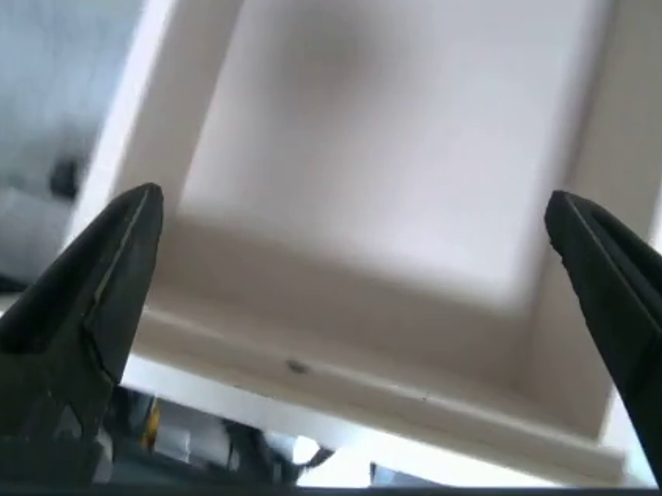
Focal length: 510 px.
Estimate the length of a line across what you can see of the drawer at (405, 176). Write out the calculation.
Real size ≈ 33.2 cm
Edge pixels: (107, 121), (652, 223)
Size in the image = √((652 - 107)² + (223 - 121)²) = 554 px
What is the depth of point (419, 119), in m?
0.452
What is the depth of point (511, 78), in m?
0.454
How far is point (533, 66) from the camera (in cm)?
45.4
